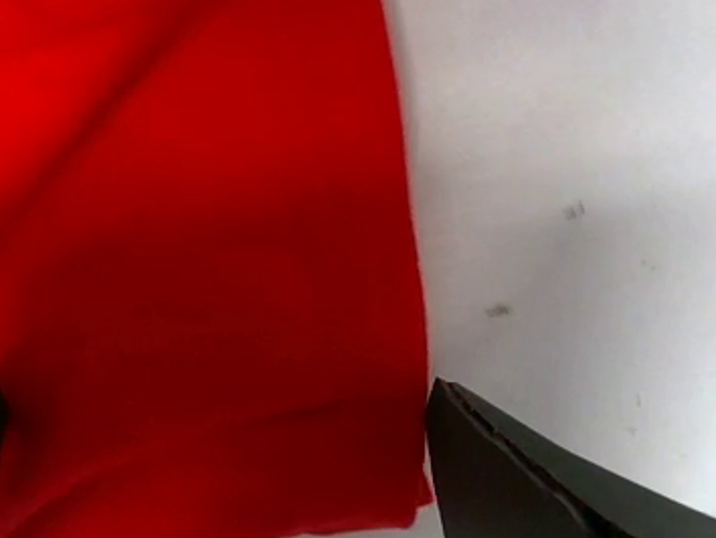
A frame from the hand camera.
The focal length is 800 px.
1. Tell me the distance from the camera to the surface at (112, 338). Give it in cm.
14 cm.
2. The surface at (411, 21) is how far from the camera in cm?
13 cm.
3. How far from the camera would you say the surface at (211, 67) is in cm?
13 cm.
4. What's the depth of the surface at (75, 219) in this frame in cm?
13 cm.
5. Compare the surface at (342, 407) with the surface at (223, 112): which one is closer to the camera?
The surface at (223, 112).
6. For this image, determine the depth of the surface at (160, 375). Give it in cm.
14 cm.
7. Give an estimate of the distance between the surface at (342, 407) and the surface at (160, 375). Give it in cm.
4 cm.
